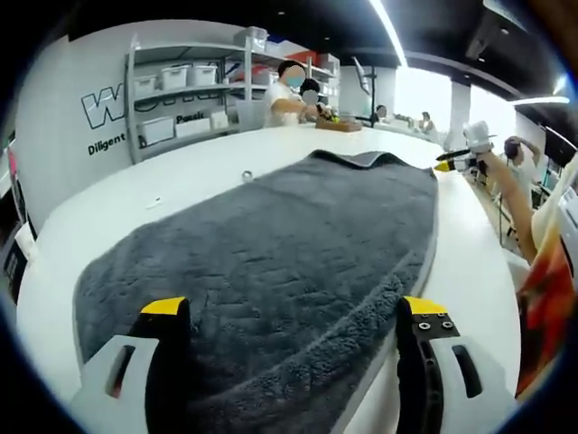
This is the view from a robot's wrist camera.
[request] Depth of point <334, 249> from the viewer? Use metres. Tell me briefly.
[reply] Point <334, 249> is at a depth of 0.19 metres.
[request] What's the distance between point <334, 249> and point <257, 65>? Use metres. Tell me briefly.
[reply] The estimated distance from point <257, 65> to point <334, 249> is 3.54 metres.
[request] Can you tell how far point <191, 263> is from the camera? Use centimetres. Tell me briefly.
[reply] Point <191, 263> has a depth from the camera of 16 centimetres.
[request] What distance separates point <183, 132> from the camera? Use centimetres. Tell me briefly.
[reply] The range from the camera to point <183, 132> is 182 centimetres.
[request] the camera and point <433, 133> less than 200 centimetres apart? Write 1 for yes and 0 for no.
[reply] 0
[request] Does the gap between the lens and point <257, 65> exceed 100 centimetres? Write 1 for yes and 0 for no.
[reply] 1
